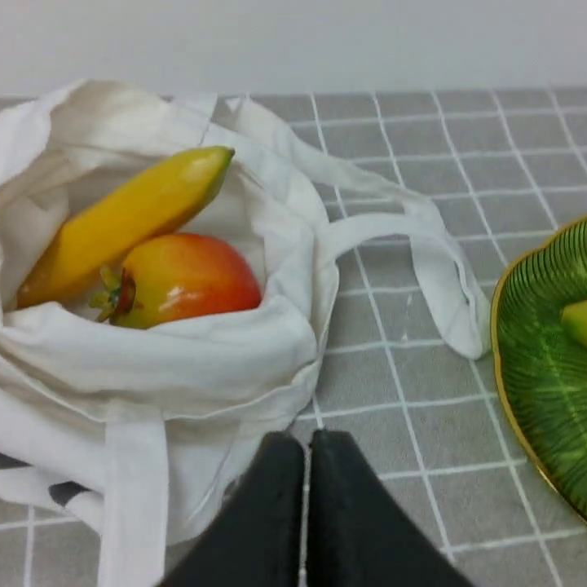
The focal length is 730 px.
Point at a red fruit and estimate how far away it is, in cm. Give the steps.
Position in the image: (187, 278)
Edges: (107, 290), (247, 264)
Size in pixels = sqrt((247 - 107)**2 + (290 - 264)**2) = 142 px
Real size ~ 6.9 cm
Depth = focal length * real size / size in pixels = 730 * 6.9 / 142 = 35.5 cm
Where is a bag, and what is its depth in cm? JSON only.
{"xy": [99, 421], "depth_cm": 31.7}
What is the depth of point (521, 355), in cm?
42.4
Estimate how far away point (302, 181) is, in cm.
43.9
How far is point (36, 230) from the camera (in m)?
0.369
